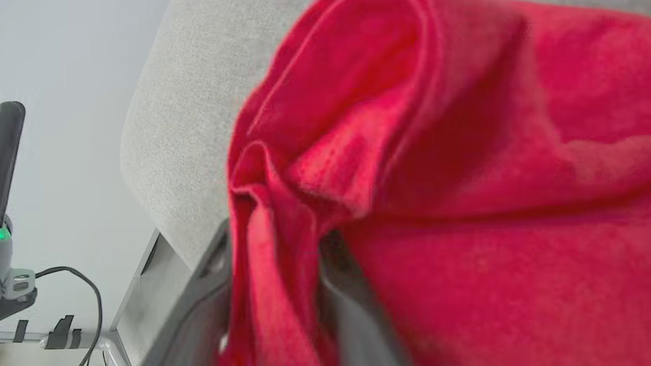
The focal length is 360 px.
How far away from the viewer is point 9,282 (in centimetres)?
18.4

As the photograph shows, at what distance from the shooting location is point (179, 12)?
0.388 meters

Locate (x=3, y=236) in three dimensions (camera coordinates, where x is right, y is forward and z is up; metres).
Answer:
(-0.188, 0.182, -0.031)

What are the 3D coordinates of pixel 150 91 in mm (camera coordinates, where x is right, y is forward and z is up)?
(-195, 385, 103)

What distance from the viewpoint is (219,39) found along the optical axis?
0.300 m

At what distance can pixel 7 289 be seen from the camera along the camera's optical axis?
180mm

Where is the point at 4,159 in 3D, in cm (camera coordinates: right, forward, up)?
(-17.8, 17.5, 1.4)

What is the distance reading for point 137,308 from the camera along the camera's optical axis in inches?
39.55

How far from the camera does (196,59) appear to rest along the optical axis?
0.321 metres

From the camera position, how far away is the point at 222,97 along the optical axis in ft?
0.889

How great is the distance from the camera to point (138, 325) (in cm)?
96.3

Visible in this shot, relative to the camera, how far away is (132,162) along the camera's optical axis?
374 millimetres
